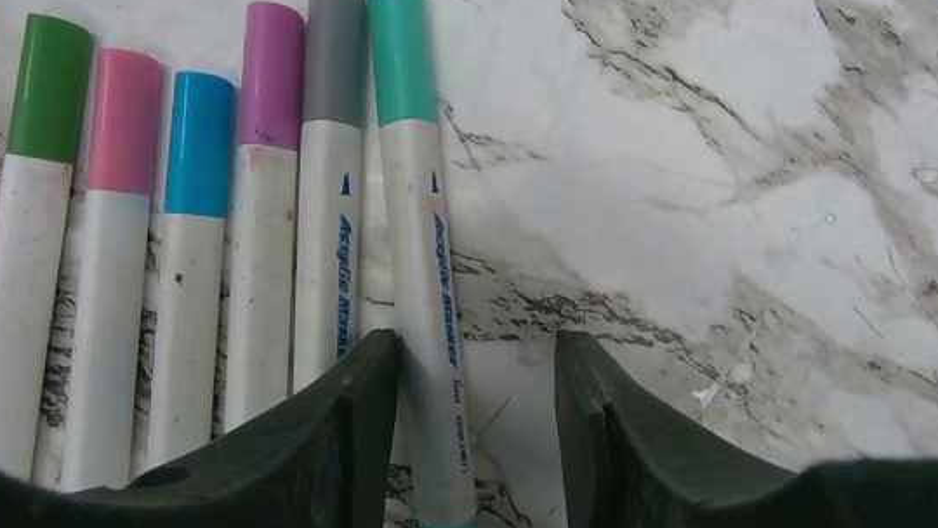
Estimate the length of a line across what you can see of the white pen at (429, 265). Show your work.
Actual size ≈ 1.2 cm
Opposite edges: (393, 269), (450, 264)
Size in pixels = √((450 - 393)² + (269 - 264)²) = 57 px
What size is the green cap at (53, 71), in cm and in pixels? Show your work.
Actual size ≈ 3.0 cm
Opposite edges: (40, 159), (62, 20)
Size in pixels = √((62 - 40)² + (159 - 20)²) = 141 px
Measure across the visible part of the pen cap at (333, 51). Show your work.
Actual size ≈ 1.2 cm
Opposite edges: (307, 51), (364, 53)
Size in pixels = √((364 - 307)² + (53 - 51)²) = 57 px
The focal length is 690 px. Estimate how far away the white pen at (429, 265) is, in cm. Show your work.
Distance from the camera = focal length × actual size / size in pixels = 690 × 1.2 / 57 = 14.5 cm
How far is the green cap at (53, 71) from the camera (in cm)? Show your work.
Distance from the camera = focal length × actual size / size in pixels = 690 × 3.0 / 141 = 14.7 cm
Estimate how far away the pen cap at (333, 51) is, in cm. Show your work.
Distance from the camera = focal length × actual size / size in pixels = 690 × 1.2 / 57 = 14.5 cm
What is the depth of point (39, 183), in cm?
14.4
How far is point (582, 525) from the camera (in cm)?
10.0
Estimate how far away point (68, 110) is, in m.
0.15
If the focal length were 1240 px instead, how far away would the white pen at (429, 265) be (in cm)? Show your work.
Distance from the camera = focal length × actual size / size in pixels = 1240 × 1.2 / 57 = 26.1 cm
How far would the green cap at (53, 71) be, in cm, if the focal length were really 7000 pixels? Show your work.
Distance from the camera = focal length × actual size / size in pixels = 7000 × 3.0 / 141 = 148.9 cm
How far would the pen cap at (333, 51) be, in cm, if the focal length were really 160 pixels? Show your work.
Distance from the camera = focal length × actual size / size in pixels = 160 × 1.2 / 57 = 3.4 cm
